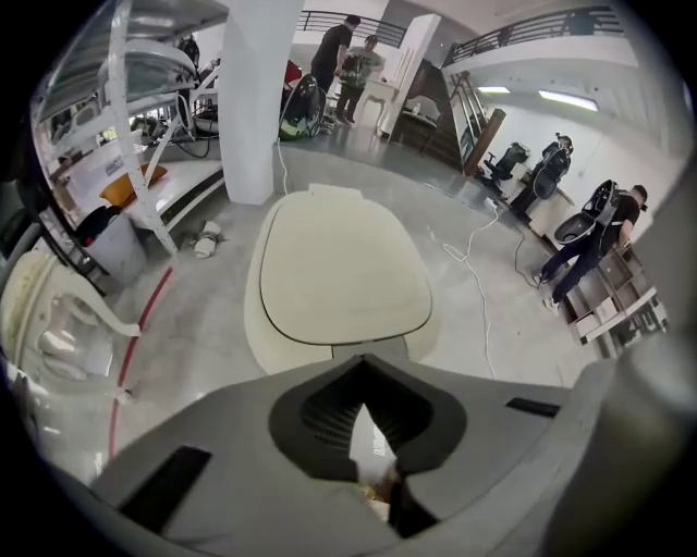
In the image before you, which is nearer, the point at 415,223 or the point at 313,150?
the point at 313,150

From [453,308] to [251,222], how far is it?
40.22 inches

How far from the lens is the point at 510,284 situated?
3.090 feet

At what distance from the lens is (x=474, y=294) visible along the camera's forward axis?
763mm

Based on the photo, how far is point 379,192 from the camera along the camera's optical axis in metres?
0.851

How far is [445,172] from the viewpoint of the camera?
1.430 m

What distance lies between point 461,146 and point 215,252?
11.735 feet

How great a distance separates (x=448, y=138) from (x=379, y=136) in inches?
53.55

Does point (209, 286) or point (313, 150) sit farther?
point (313, 150)

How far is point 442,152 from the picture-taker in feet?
6.746

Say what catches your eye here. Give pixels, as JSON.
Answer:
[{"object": "lid", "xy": [339, 265]}]

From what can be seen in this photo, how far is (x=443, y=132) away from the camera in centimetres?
205.6

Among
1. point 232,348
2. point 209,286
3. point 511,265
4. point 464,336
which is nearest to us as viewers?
point 232,348

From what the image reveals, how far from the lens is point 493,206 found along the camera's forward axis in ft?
3.933

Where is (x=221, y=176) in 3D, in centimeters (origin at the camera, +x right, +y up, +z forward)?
(-72.4, 52.8, 64.8)

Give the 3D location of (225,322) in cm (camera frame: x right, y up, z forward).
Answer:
(-41.1, -14.7, 42.4)

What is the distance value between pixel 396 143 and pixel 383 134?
20.8 cm

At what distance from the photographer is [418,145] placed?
1.987m
